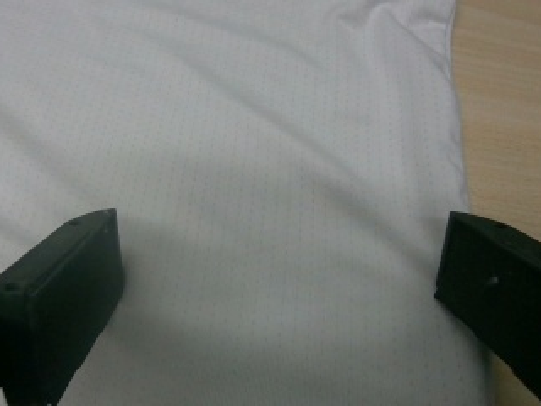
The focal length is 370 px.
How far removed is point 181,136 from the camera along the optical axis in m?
0.133

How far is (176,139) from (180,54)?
39mm

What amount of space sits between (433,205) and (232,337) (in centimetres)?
7.5

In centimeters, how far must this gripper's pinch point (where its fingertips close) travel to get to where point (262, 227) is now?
0.9

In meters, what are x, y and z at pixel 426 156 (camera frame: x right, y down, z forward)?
(0.055, -0.016, 0.133)

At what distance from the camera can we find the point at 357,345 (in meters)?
0.092

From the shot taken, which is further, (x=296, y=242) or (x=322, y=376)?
(x=296, y=242)

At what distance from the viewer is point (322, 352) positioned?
9.1 centimetres

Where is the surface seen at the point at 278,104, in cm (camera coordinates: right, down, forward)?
(0.3, -3.8, 14.1)

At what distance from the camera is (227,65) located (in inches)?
5.76

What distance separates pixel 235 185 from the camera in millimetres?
126

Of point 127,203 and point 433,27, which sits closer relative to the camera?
point 127,203

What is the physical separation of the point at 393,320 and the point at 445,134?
0.076m

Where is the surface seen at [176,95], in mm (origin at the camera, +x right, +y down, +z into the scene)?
(-37, -42, 141)

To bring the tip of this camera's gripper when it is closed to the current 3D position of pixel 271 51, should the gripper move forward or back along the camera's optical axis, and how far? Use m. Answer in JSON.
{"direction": "forward", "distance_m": 0.036}

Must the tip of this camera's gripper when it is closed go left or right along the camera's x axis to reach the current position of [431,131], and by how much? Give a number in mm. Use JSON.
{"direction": "right", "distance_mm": 57}

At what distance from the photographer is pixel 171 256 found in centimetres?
9.6

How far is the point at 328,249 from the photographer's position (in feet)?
0.363

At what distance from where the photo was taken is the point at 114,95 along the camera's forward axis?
14.0cm

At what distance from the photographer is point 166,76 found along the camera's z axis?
0.144m

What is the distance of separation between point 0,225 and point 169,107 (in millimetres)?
70

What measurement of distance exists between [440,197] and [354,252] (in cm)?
4.5

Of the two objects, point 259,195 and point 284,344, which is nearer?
point 284,344

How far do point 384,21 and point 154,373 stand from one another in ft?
0.499

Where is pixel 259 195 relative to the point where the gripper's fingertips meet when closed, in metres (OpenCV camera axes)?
(-0.005, -0.009, 0.013)
